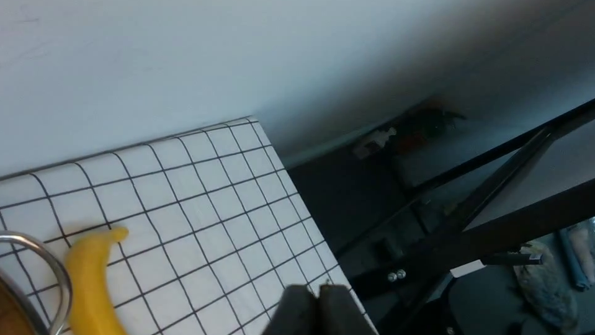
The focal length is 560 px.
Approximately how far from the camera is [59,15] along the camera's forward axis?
288 mm

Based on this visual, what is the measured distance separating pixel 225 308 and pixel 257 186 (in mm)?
180

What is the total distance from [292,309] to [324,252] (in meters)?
0.67

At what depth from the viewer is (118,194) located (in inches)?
20.82

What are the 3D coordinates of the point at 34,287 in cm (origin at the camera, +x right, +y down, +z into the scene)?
(-19.9, 9.1, 42.7)

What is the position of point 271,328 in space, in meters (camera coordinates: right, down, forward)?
(-0.004, 0.027, 0.093)

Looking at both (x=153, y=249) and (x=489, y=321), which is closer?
(x=153, y=249)

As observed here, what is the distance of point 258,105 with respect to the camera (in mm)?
669

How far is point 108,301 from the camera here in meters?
0.44

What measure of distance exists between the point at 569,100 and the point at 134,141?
1038mm

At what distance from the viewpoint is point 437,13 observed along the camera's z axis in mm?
667

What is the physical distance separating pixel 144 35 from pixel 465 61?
0.91 metres

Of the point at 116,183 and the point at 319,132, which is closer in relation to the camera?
the point at 116,183

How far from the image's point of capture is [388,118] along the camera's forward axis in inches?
55.66

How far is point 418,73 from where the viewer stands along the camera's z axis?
101.7 centimetres

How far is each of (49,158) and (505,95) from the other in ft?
3.54

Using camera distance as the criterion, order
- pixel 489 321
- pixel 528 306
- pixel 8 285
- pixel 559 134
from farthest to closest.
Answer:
pixel 528 306 > pixel 489 321 > pixel 559 134 > pixel 8 285

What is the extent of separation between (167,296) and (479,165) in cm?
113.8

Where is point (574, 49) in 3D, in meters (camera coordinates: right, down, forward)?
(0.569, -0.241, 1.159)

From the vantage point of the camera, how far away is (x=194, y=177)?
0.62 metres

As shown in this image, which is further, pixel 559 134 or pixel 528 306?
pixel 528 306

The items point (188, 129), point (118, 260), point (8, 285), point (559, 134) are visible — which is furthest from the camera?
point (559, 134)

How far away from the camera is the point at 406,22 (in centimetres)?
63.7
